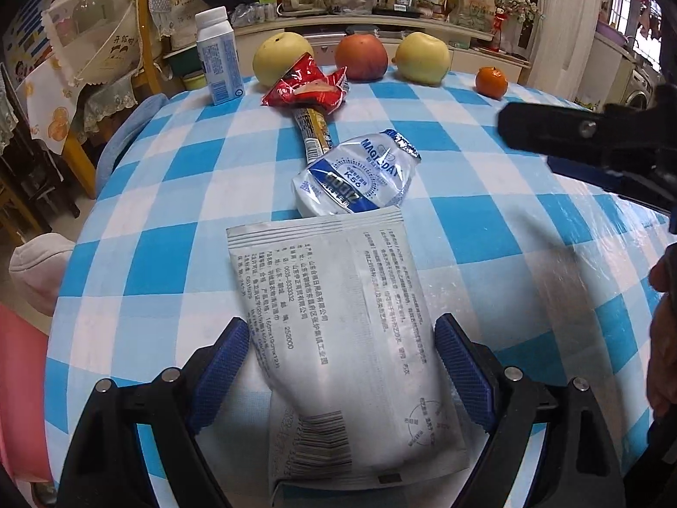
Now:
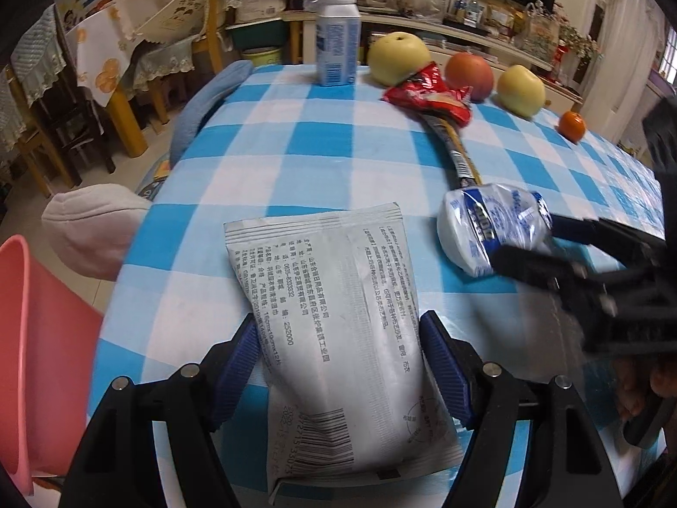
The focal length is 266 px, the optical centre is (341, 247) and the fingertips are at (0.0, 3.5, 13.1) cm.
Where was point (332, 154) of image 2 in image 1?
[206, 170]
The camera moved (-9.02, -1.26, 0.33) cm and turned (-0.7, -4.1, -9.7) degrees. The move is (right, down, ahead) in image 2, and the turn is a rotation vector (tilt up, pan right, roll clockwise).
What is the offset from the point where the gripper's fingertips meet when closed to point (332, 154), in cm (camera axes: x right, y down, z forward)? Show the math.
Same point in image 1: (206, 170)
Lens distortion: too large to triangulate
Estimated depth ~ 21.0 cm
Right of the camera ~ -0.7 cm
Down from the camera ~ -7.7 cm
Offset = (right, down, depth) - fingertips = (-0.7, -7.7, 21.0) - (0.0, 3.5, 13.1) = (-0.7, -11.2, 7.9) cm
Between the fingers? no
